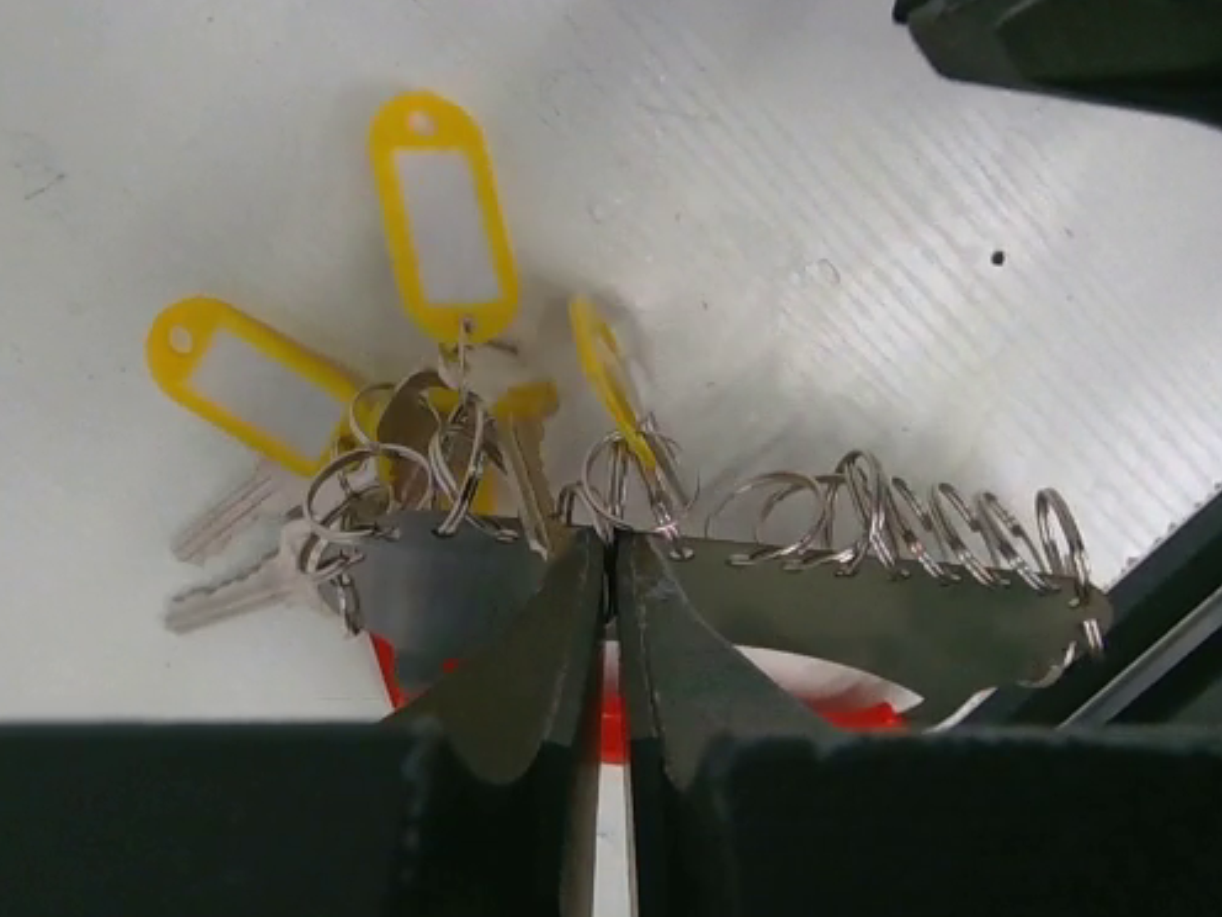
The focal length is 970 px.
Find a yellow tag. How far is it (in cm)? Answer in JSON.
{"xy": [454, 267], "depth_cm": 18.7}
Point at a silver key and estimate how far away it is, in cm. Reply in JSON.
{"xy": [267, 489], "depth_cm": 20.1}
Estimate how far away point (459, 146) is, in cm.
18.0
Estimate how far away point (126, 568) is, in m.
0.20
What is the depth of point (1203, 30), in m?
0.08
